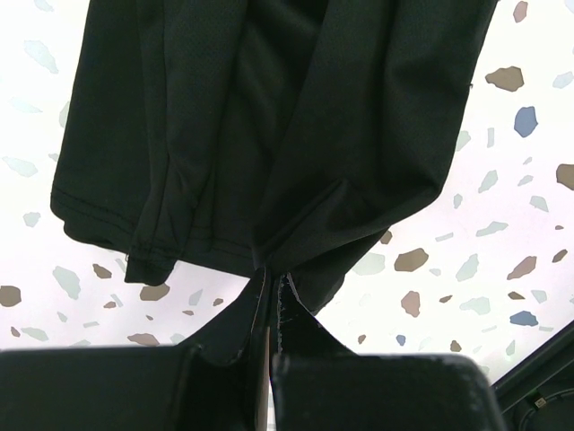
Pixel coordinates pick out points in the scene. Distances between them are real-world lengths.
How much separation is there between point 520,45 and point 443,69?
43 millimetres

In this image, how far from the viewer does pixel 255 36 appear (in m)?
0.155

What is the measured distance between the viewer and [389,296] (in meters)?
0.227

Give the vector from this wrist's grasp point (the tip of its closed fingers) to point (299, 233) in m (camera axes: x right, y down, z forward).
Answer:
(0.011, -0.017, 0.021)

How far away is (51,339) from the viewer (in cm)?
23.5

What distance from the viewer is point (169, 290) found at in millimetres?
220

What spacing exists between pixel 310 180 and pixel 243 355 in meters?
0.123

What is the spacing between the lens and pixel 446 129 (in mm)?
166

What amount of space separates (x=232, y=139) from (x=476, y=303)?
0.621 feet

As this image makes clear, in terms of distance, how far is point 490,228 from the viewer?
20.7 cm

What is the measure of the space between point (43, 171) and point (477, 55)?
0.224m

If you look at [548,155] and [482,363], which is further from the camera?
[482,363]

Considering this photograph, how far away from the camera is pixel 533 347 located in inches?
9.86

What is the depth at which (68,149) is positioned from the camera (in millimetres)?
172

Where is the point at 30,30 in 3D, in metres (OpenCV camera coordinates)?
(-0.118, -0.084, 0.156)

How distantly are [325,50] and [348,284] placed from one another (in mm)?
136

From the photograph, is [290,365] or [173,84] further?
[173,84]

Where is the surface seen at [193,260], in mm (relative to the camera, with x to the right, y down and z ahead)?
(-58, 25, 202)

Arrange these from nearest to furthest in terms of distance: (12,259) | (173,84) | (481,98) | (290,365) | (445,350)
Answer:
(290,365)
(173,84)
(481,98)
(12,259)
(445,350)

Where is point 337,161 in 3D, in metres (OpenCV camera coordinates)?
(0.023, -0.029, 0.176)

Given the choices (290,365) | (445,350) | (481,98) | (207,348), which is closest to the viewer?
(290,365)

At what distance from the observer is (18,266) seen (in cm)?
20.9

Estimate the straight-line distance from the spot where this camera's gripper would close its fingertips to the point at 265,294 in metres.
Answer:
0.038

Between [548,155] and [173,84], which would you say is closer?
[173,84]

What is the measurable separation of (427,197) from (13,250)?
0.237 m

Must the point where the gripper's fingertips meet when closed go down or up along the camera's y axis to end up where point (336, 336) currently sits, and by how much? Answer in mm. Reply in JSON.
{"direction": "down", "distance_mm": 57}

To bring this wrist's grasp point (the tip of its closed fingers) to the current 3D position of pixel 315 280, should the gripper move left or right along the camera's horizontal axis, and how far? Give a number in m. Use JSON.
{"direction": "right", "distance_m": 0.020}
